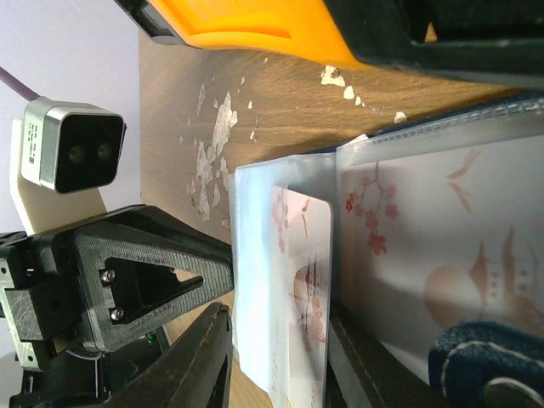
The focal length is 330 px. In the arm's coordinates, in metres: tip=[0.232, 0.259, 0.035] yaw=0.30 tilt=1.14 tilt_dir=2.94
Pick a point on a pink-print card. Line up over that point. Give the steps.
Pink-print card: at (301, 218)
Where the gripper would land: (304, 314)
Error right in the image ≈ -0.002 m
Error up in the image ≈ 0.029 m
Image right, in the arm's axes = (cos(yaw), sin(yaw)) = (cos(0.30), sin(0.30)) = (0.955, 0.296)
Image up, in the arm's axes = (-sin(yaw), cos(yaw)) = (-0.296, 0.955)
Move = error right × image right + error up × image up = -0.002 × (0.955, 0.296) + 0.029 × (-0.296, 0.955) = (-0.010, 0.027) m
Goal = tip + move = (0.232, 0.259) + (-0.010, 0.027) = (0.222, 0.286) m
Length of the move = √((-0.010)² + 0.027²) = 0.029 m
Lined up already (within 0.02 m)? 0.029 ≥ 0.02, so no
